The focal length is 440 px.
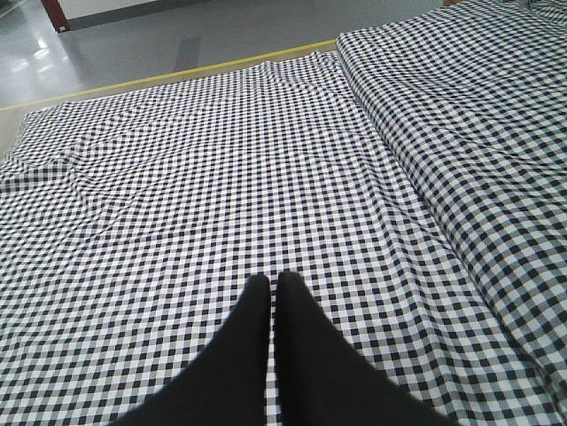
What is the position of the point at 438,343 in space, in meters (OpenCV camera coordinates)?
(0.201, 0.182, 0.537)

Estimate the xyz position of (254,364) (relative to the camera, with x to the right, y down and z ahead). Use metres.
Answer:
(-0.003, 0.029, 0.075)

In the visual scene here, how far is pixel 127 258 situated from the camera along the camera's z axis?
31.30 inches

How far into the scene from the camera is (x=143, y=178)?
100.7 centimetres

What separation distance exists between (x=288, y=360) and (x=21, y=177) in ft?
3.856

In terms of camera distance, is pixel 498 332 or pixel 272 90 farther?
pixel 272 90

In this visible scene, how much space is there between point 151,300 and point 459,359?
453mm

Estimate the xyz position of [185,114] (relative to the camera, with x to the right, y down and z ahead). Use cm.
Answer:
(-24.8, -22.4, 124.1)

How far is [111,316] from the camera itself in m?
0.693

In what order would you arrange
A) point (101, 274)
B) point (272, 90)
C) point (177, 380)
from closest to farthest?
point (177, 380)
point (101, 274)
point (272, 90)

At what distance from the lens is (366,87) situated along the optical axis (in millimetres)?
1053

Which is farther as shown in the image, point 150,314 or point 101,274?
point 101,274

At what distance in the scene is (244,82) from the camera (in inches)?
52.99

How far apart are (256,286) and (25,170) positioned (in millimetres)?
1175

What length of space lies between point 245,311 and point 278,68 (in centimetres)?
134.5

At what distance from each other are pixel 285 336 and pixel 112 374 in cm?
60.8

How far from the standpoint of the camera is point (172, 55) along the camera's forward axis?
339.3 cm

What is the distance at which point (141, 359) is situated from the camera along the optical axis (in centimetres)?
62.1

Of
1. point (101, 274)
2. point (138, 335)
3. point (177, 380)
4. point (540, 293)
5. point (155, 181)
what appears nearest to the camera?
point (177, 380)

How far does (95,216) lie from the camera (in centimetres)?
92.0

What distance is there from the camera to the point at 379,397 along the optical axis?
65mm

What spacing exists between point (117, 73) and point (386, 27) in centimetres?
259.9

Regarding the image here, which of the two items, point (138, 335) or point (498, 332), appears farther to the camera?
point (138, 335)
